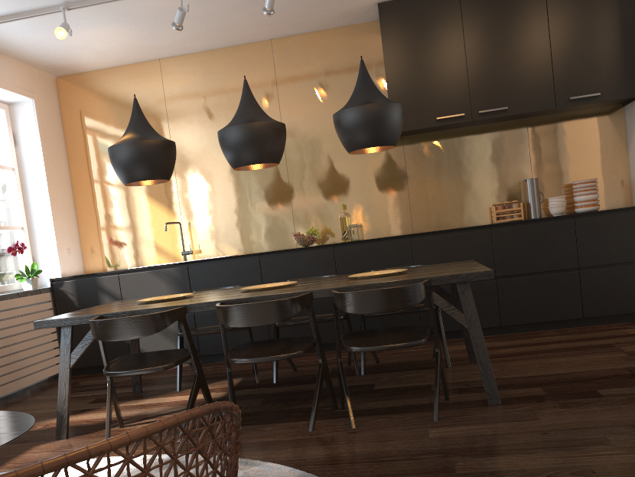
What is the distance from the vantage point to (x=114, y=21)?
5.34 m

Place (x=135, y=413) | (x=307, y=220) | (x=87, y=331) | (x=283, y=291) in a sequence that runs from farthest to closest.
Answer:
(x=307, y=220), (x=87, y=331), (x=135, y=413), (x=283, y=291)

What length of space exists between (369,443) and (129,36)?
418 cm

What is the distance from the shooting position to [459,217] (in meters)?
6.11

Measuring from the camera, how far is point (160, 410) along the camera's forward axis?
13.5 feet

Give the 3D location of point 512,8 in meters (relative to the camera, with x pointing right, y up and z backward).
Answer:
(1.54, 1.81, -5.57)

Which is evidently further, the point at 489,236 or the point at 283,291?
the point at 489,236

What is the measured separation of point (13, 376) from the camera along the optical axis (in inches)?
204

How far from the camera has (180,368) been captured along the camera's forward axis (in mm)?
4728

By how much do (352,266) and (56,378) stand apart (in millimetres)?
2817

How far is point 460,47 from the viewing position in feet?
18.5

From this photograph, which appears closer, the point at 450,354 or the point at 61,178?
the point at 450,354

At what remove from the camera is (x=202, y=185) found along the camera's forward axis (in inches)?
253

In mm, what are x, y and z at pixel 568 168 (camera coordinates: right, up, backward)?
(2168, 602, -5982)

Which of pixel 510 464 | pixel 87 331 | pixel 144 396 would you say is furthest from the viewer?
pixel 87 331

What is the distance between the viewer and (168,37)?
232 inches

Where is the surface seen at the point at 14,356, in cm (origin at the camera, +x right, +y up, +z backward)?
(-240, -93, -524)

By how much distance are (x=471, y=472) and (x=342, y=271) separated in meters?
3.15

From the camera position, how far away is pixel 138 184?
170 inches

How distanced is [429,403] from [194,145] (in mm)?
3808

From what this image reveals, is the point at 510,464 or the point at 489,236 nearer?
the point at 510,464

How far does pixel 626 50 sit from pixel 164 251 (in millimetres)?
4309

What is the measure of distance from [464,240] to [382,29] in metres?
1.86
